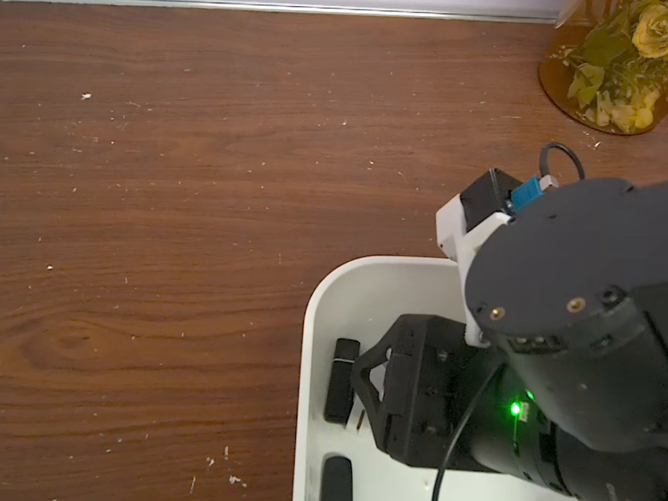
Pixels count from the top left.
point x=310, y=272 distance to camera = 39 centimetres
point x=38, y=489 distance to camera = 30 centimetres
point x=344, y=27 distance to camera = 55 centimetres
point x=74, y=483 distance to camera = 30 centimetres
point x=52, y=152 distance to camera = 43 centimetres
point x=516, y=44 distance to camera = 56 centimetres
